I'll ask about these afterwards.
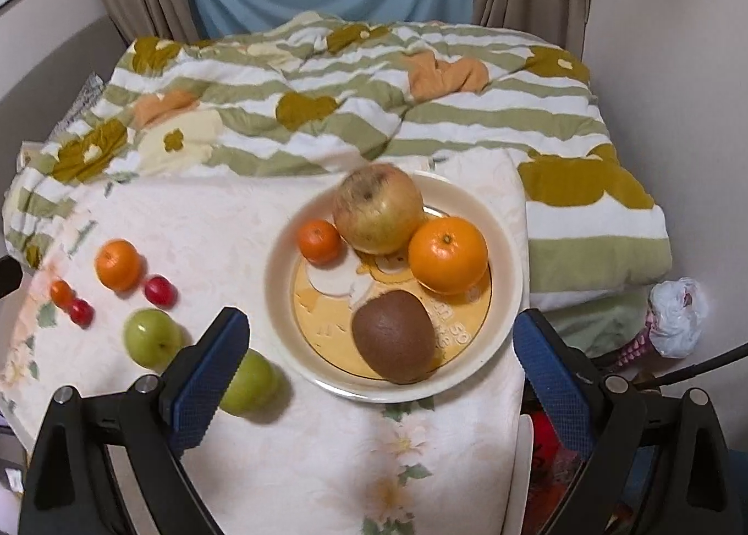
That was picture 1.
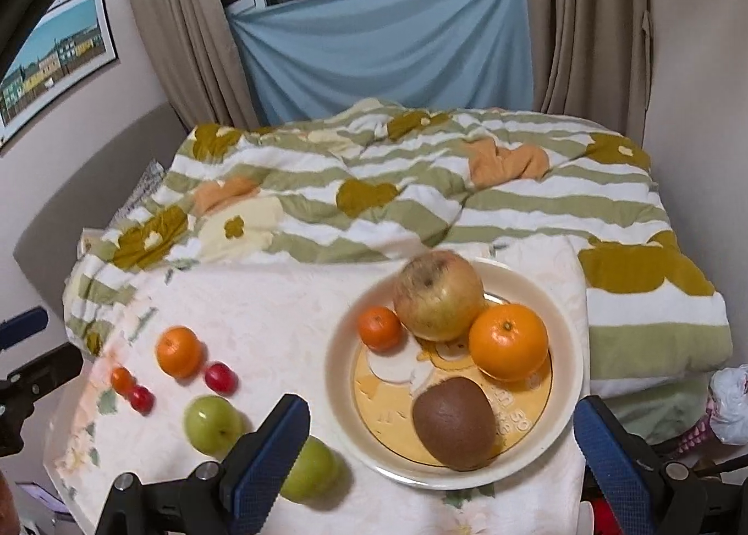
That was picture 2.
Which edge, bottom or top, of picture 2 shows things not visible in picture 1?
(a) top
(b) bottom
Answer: a
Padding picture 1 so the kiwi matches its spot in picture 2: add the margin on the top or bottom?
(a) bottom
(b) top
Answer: b
